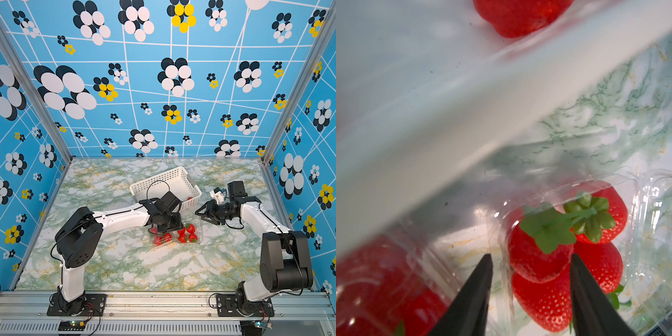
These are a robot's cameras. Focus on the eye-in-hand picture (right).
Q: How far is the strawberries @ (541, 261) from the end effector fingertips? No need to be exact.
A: Approx. 1 cm.
